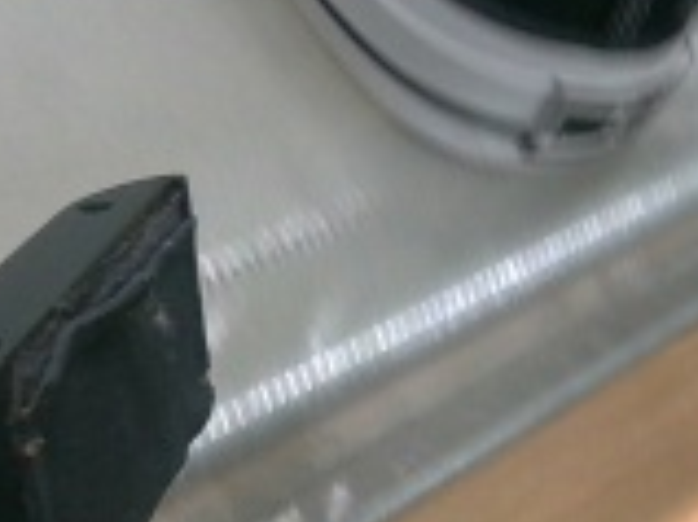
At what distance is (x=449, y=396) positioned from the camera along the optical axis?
0.354 metres

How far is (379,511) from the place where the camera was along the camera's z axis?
0.328 m

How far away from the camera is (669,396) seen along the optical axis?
0.372 m

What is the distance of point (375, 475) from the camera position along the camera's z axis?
33.4 centimetres

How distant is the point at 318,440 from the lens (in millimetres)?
338

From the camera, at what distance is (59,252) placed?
0.275ft

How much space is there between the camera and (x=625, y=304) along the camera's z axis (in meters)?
0.384

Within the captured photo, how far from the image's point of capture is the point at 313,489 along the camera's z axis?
1.078ft

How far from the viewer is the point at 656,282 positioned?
1.289ft
